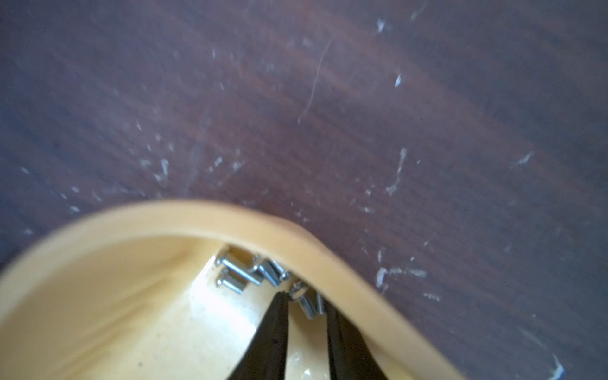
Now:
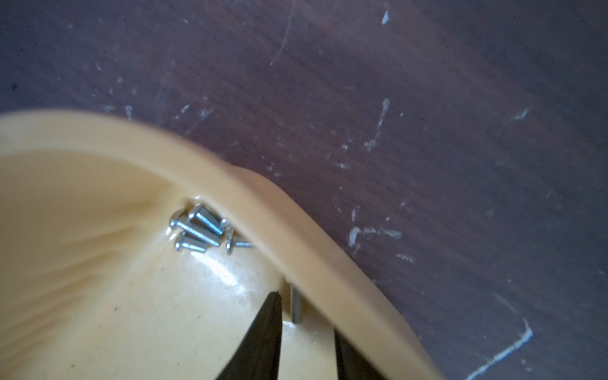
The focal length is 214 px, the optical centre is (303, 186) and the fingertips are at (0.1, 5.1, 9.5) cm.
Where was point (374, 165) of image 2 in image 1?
[396, 208]
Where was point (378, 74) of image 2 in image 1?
[394, 127]
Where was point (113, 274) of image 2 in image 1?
[142, 326]
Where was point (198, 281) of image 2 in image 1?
[228, 330]
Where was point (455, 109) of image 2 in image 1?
[466, 155]
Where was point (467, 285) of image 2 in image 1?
[494, 322]
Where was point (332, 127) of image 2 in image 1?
[355, 175]
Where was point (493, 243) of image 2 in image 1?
[514, 279]
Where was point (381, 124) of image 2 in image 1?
[400, 171]
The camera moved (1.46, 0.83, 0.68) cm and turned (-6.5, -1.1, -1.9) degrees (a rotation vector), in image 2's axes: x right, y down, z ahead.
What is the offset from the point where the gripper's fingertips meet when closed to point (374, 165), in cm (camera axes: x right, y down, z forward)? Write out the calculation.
In image 1: (396, 208)
Lens distortion: small
Without the rotation = (396, 208) rotated by (6.5, 1.1, 1.9) degrees = (400, 187)
Shift in x = 400 - 374 = 26 px
Pixels from centre = 400 - 303 = 97 px
Depth = (focal length * move right - pixels from centre * move ahead) / shift = (214 * 1.46 - 97 * 0.68) / 26 = (312.44 - 65.96) / 26 = 246.48 / 26 = 9.5 cm
Right of the camera = (x - centre x) * depth / focal length = (374 - 303) * 9.5 / 214 = 3.2 cm
Down from the camera = (y - centre y) * depth / focal length = (165 - 186) * 9.5 / 214 = -0.9 cm
From the fingertips = (right, down, depth) - fingertips = (3.2, -0.9, 9.5) - (0.1, 5.1, 9.5) = (3.1, -6.0, 0.0) cm
Between the fingers? no
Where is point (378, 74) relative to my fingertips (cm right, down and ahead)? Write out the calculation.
In image 1: (394, 127)
Lens distortion: small, but non-square pixels can throw off triangulation
Depth: about 8.9 cm
Right of the camera: about 3.1 cm
Down from the camera: about -4.4 cm
From the fingertips = (right, down, depth) - fingertips = (3.1, -4.4, 8.9) - (0.1, 5.1, 9.5) = (3.0, -9.5, -0.6) cm
Between the fingers? no
